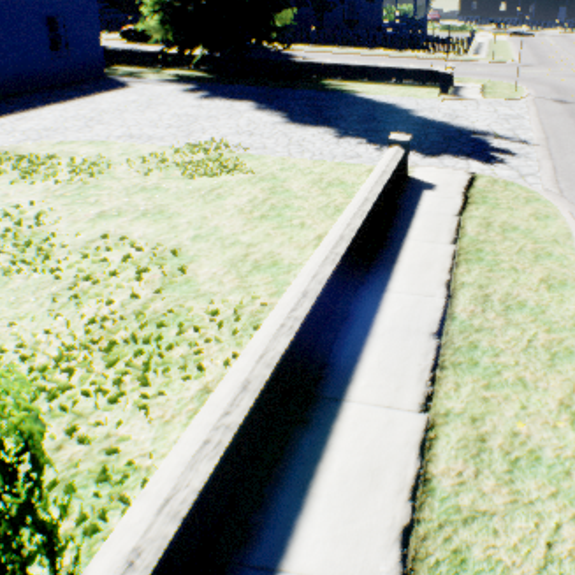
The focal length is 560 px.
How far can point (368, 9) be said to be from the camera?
42.9 metres

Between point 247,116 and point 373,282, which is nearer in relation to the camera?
point 373,282

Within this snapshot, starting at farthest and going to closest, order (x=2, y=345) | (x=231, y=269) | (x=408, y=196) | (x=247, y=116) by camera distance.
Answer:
(x=247, y=116) > (x=408, y=196) > (x=231, y=269) > (x=2, y=345)

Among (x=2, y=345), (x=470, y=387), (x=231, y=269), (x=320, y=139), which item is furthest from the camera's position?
(x=320, y=139)

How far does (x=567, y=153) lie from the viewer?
1370 cm

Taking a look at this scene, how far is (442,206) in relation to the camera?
33.6ft

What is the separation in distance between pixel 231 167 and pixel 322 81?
14.0 m

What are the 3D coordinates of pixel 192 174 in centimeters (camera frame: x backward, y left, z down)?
(-1221, 193, -244)

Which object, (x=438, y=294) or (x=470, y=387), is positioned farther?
(x=438, y=294)

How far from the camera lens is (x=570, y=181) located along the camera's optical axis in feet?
38.2

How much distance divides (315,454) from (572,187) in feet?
30.5

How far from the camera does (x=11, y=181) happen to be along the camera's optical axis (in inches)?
477

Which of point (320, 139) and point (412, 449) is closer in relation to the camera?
point (412, 449)

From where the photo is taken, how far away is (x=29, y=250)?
366 inches

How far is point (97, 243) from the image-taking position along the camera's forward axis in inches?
372

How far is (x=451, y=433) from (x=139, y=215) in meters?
7.16

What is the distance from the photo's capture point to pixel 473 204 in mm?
10281

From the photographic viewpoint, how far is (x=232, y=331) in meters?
6.93

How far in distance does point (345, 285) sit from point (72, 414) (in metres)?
3.38

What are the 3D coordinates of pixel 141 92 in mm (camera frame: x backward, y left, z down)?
(-21748, 5402, -7485)

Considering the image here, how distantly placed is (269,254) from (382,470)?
461 cm

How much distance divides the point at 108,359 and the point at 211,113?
13.4 meters

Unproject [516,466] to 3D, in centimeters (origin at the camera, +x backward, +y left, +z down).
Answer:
(-479, -197, 151)
